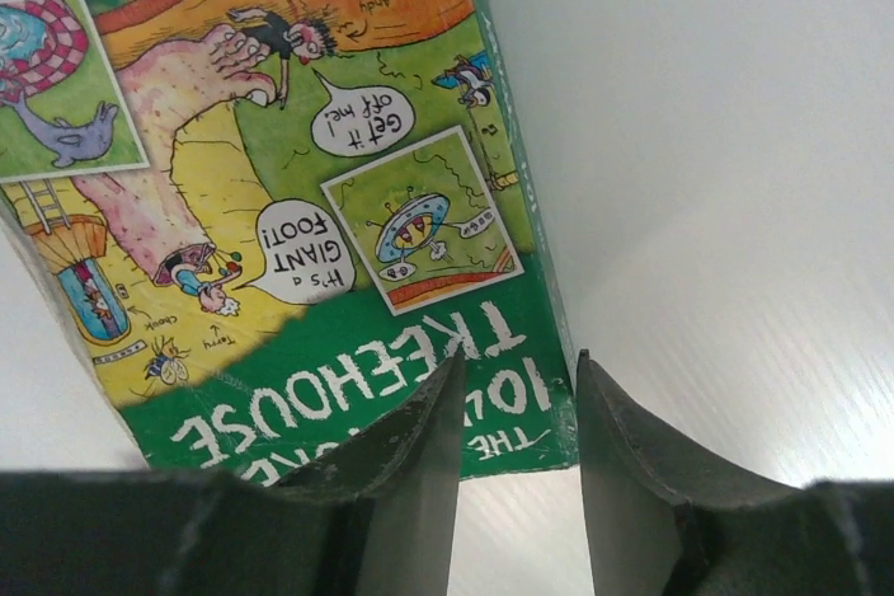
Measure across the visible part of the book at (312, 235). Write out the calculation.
Real size ≈ 13.4 cm
Edge pixels: (25, 247), (541, 227)
Size in pixels = √((541 − 25)² + (247 − 227)²) = 516 px
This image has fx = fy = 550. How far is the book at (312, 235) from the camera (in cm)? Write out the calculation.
Distance = focal length × real size ÷ size in pixels = 550 × 13.4 ÷ 516 = 14.3 cm
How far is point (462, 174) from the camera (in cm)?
13.3
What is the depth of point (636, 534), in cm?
6.9
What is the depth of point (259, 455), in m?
0.157
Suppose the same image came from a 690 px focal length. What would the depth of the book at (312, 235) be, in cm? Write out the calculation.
Distance = focal length × real size ÷ size in pixels = 690 × 13.4 ÷ 516 = 17.9 cm
